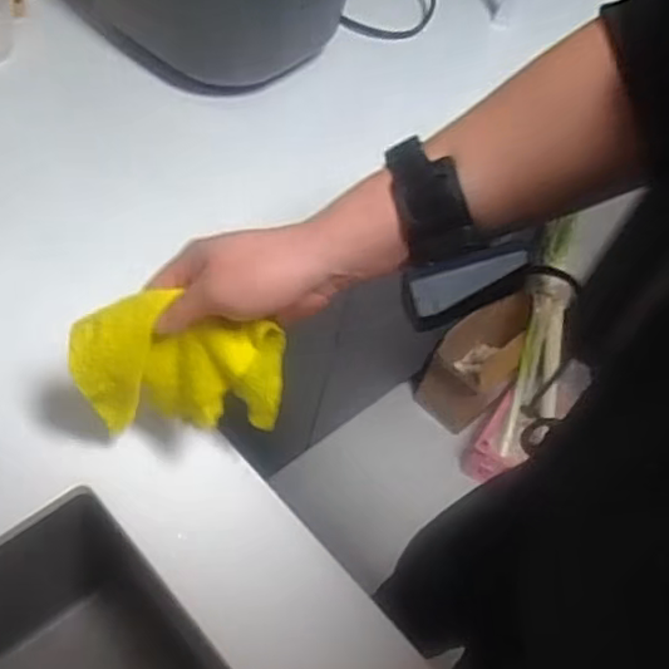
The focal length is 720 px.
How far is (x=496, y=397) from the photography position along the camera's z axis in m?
1.644

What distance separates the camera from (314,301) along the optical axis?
47.5cm

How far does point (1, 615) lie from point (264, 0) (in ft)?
2.251

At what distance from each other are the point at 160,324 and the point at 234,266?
0.068 metres

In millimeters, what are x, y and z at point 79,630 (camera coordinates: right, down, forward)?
(-265, 309, 678)

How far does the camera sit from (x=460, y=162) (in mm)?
442

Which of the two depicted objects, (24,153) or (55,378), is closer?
(55,378)

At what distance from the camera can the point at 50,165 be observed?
0.820m

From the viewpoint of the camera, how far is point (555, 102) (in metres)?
0.429

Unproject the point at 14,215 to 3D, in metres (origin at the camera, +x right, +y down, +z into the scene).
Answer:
(-0.362, -0.128, 0.792)

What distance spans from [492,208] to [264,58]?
0.519 metres

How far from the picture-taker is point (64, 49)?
35.72 inches

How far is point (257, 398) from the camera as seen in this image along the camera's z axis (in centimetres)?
53.0

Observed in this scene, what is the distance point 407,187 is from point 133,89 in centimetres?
56.2

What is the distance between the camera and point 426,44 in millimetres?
1003

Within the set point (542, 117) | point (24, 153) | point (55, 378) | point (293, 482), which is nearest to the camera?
point (542, 117)

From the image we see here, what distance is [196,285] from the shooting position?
460 mm

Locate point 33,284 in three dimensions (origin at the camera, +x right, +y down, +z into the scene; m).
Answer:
(-0.347, -0.053, 0.798)

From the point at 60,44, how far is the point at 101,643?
2.333 ft

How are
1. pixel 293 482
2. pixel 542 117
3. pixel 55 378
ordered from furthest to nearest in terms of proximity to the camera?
1. pixel 293 482
2. pixel 55 378
3. pixel 542 117

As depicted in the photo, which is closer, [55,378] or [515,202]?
[515,202]

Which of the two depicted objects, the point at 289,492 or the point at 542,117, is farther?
the point at 289,492

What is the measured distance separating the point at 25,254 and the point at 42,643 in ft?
1.407
